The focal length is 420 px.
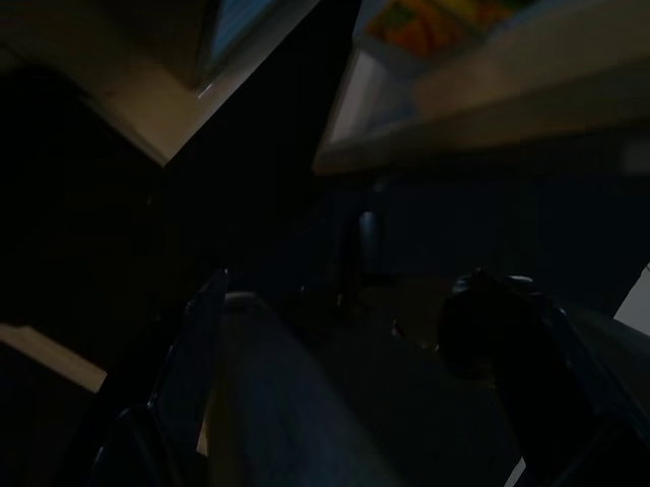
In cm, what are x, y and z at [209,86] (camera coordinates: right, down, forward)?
(-15.9, -20.4, 53.9)

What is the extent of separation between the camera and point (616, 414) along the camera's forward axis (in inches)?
2.46

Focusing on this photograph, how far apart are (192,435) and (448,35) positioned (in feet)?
0.80

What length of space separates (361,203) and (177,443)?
2.012 ft

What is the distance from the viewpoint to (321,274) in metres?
0.65

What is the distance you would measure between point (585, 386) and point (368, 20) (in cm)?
26.7

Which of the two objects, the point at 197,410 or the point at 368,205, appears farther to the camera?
the point at 368,205

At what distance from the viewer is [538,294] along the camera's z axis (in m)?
0.09

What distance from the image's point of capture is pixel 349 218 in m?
0.67

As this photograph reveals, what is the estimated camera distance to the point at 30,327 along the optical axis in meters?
0.49

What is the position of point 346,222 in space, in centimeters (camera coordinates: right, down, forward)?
(2.8, -2.9, 66.5)

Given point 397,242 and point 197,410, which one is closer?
point 197,410

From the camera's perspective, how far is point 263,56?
559mm

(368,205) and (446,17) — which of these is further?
(368,205)

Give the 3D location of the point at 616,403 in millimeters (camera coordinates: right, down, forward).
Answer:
(45, 26, 64)

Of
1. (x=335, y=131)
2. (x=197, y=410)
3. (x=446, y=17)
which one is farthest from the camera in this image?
(x=335, y=131)

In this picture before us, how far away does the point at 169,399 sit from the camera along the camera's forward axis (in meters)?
0.07

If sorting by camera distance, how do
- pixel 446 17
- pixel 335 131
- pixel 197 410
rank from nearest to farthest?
pixel 197 410 → pixel 446 17 → pixel 335 131

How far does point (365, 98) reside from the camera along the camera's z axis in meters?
0.49

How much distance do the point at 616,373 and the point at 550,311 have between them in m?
0.01

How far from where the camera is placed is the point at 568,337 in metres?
0.07

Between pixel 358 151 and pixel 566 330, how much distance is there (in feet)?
1.29
